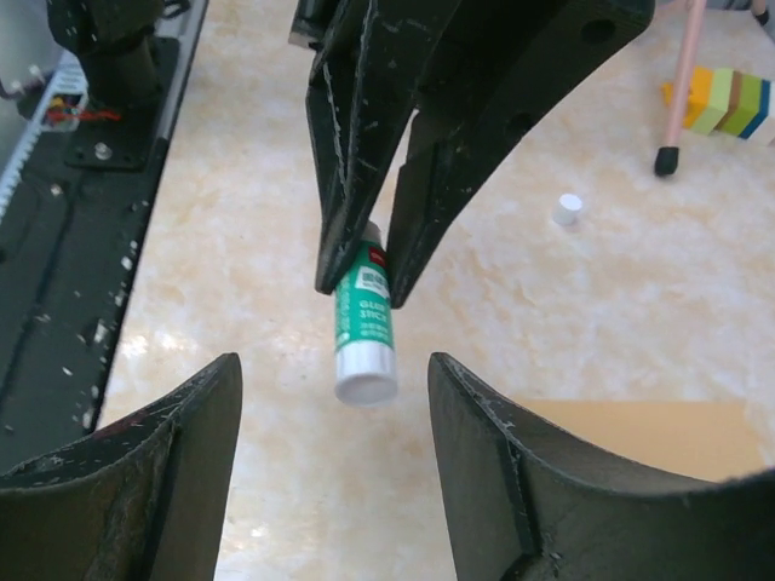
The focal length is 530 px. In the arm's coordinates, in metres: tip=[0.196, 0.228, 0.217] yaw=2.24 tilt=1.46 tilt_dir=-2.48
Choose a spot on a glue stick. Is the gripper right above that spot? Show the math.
Glue stick: pixel (365, 345)
Going straight down, the gripper lands at: (333, 377)
Error right in the image: about 0.010 m
Error up in the image: about 0.009 m
Image right, in the arm's axes = (cos(yaw), sin(yaw)) = (cos(2.24), sin(2.24)) = (-0.620, 0.784)
Image up, in the arm's axes = (-sin(yaw), cos(yaw)) = (-0.784, -0.620)
Move = error right * image right + error up * image up = 0.010 * (-0.620, 0.784) + 0.009 * (-0.784, -0.620) = (-0.013, 0.002) m
Target = tip + move = (0.196, 0.228) + (-0.013, 0.002) = (0.183, 0.230) m
Distance to move = sqrt((-0.013)^2 + 0.002^2) = 0.013 m
Lined up (within 0.02 m)? 0.013 < 0.02, so yes
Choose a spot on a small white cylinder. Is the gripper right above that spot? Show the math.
Small white cylinder: pixel (568, 206)
Going straight down, the gripper lands at: (333, 377)
Error right in the image: about 0.213 m
Error up in the image: about 0.246 m
Image right, in the arm's axes = (cos(yaw), sin(yaw)) = (cos(2.24), sin(2.24)) = (-0.620, 0.784)
Image up, in the arm's axes = (-sin(yaw), cos(yaw)) = (-0.784, -0.620)
Move = error right * image right + error up * image up = 0.213 * (-0.620, 0.784) + 0.246 * (-0.784, -0.620) = (-0.325, 0.014) m
Target = tip + move = (0.196, 0.228) + (-0.325, 0.014) = (-0.129, 0.242) m
Distance to move = sqrt((-0.325)^2 + 0.014^2) = 0.325 m
Lined up (within 0.02 m)? 0.325 >= 0.02, so no
